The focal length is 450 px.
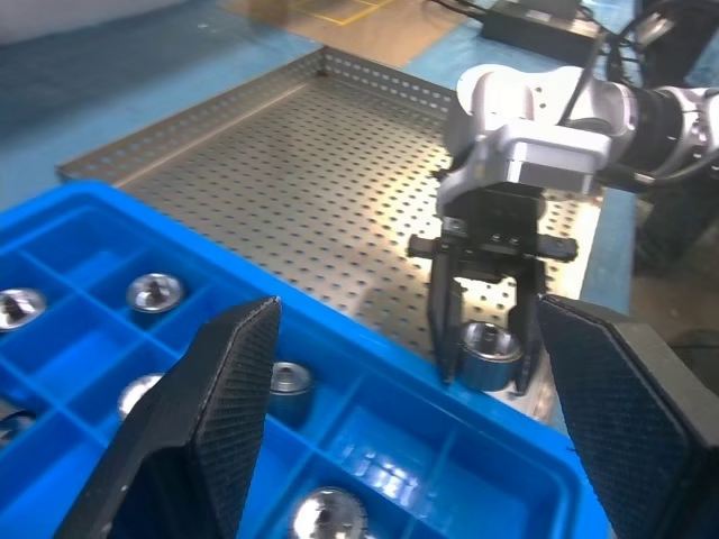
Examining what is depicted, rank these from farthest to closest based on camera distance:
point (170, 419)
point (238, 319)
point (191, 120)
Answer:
point (191, 120) → point (238, 319) → point (170, 419)

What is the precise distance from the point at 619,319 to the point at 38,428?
0.850 ft

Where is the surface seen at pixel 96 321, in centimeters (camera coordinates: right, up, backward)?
(-16.5, -2.9, -27.8)

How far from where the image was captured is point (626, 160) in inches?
11.40

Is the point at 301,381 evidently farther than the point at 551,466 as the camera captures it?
Yes

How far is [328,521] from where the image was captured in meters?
0.210

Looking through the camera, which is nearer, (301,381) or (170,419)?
(170,419)

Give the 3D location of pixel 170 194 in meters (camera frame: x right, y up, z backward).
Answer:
(-0.177, 0.076, -0.418)

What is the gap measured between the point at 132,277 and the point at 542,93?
290mm

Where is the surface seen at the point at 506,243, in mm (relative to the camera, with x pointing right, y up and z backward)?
(88, 19, -263)

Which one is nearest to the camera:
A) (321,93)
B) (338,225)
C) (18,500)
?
(18,500)

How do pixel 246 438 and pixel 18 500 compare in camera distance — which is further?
pixel 18 500

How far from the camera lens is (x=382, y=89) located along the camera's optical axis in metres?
0.625

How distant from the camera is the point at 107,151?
0.413 m

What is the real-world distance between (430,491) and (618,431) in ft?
0.617

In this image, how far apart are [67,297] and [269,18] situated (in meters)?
0.708

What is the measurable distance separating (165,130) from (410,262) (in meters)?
0.294

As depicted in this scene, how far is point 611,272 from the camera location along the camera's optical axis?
411mm

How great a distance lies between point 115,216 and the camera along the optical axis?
0.319m

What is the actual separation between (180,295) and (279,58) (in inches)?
20.34

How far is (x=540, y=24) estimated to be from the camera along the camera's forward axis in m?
0.819

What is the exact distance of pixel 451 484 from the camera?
0.242m

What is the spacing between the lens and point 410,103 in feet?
2.008
